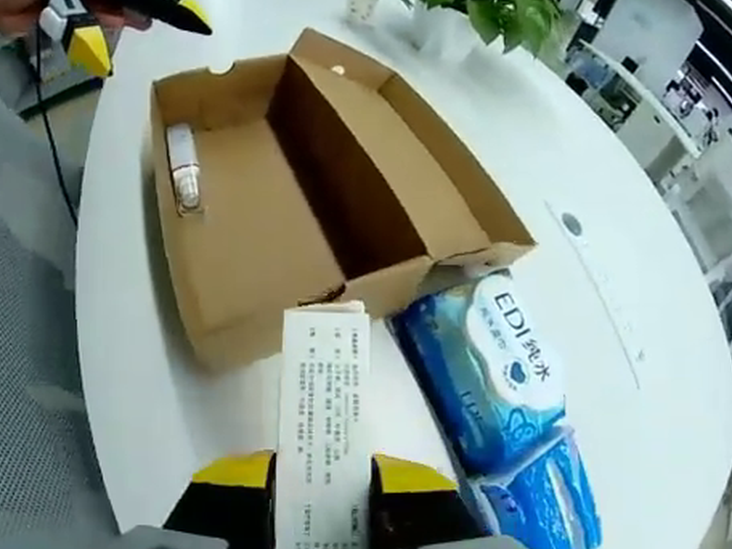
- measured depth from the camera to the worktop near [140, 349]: 9 in
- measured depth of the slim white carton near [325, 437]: 3 in
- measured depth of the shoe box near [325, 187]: 13 in
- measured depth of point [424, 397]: 10 in
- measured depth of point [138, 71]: 16 in
